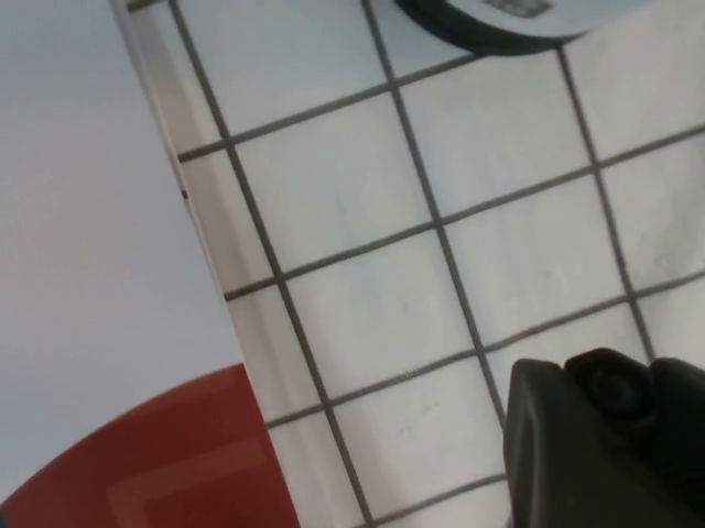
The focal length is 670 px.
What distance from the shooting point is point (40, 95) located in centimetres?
17.3

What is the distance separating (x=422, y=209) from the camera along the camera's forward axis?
18.8 centimetres

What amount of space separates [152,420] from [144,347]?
21 millimetres

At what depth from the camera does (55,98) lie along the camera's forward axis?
0.570ft

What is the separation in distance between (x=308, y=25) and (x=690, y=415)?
13.5cm

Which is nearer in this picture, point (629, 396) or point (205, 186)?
point (629, 396)

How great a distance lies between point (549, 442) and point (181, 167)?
5.00 inches

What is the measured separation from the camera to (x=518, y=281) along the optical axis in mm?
192

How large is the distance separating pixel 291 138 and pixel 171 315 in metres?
0.059

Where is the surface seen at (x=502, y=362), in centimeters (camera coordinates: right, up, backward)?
(4.6, -2.6, -19.5)

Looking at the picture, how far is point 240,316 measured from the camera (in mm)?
186

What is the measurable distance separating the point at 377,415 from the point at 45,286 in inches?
3.86

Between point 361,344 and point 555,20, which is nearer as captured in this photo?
point 555,20

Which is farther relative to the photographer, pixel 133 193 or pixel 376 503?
pixel 376 503

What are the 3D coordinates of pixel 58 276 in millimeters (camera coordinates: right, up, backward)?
(-76, -1, -178)

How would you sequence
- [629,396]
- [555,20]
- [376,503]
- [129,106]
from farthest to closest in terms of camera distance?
[376,503] > [129,106] > [555,20] > [629,396]

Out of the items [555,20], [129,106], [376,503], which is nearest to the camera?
[555,20]

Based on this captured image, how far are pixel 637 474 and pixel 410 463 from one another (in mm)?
98

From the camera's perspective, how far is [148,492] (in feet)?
0.614

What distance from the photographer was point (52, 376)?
0.594 feet

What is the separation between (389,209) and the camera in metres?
0.187

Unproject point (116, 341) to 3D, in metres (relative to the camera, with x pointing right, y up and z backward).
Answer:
(-0.062, -0.019, -0.181)

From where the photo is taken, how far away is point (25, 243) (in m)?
0.177
